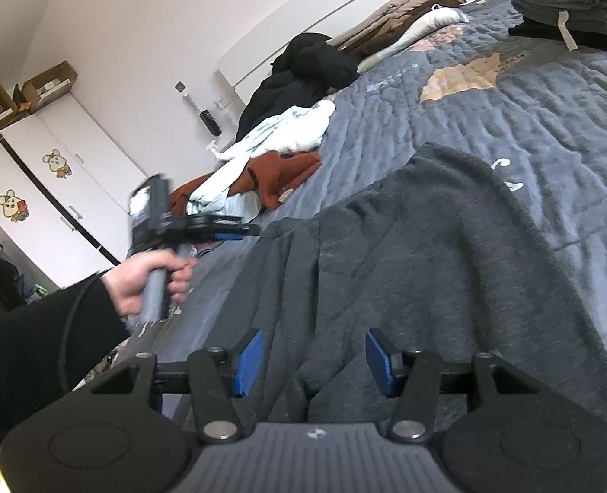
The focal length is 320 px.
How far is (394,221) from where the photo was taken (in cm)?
32.2

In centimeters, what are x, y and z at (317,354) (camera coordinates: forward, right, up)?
(23.5, 1.1, -8.2)

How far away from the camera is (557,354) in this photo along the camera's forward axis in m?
0.131

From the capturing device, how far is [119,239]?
187.6 centimetres

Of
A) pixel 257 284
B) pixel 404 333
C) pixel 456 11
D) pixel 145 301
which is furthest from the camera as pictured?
pixel 456 11

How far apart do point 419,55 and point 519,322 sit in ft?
3.005

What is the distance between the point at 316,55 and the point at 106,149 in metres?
1.743

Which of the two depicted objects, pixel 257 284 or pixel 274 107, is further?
pixel 274 107

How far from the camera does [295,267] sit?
1.177 ft

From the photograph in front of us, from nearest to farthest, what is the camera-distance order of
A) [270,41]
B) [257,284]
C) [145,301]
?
[145,301]
[257,284]
[270,41]

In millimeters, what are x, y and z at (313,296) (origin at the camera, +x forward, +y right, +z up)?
(319, 10, -50)

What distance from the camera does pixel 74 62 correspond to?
1.609m

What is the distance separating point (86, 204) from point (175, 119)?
80.0cm

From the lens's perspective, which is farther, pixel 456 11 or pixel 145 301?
pixel 456 11

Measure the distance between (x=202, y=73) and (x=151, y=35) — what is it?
17.70 inches

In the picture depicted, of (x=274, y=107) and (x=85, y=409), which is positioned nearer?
(x=85, y=409)

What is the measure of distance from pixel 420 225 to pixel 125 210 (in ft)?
7.171

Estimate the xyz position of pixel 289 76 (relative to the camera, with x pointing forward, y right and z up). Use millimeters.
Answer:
(1204, -64, 705)

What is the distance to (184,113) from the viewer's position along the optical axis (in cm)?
182.3

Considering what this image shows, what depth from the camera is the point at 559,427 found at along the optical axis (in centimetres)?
4.1

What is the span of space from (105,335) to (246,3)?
5.492 ft

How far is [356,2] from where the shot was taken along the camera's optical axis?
1.129 meters

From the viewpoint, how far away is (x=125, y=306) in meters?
0.333
